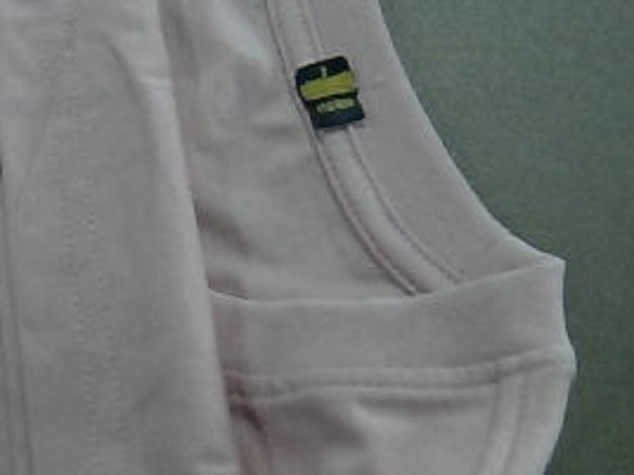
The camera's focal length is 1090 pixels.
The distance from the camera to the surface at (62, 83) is twenty-five centimetres.
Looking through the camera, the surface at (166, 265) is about twenty-three centimetres away.
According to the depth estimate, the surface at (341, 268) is twenty-three centimetres from the camera.
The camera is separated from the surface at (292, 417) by twenty-two centimetres.
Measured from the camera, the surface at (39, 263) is twenty-three centimetres away.
